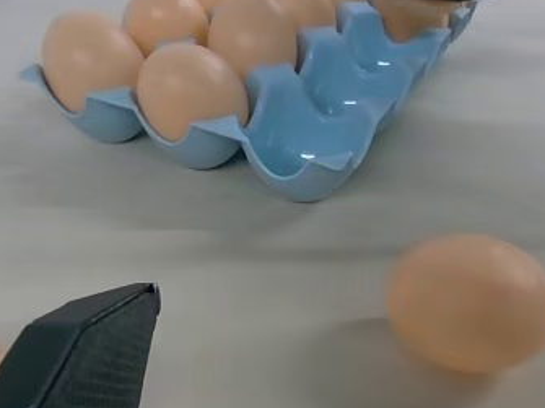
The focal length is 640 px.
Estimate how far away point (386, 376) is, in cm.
17.6
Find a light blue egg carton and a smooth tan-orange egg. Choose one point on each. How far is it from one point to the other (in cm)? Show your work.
Light blue egg carton: at (319, 116), depth ≈ 24.8 cm
Smooth tan-orange egg: at (189, 86), depth ≈ 22.7 cm
Gap across the image ≈ 4.6 cm
Depth gap = 24.8 − 22.7 = 2.1 cm
Distance = √(gap across the image² + depth gap²) = √(4.6² + 2.1²) = 5.1 cm
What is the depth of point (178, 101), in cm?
22.8
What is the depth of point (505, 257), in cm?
16.8
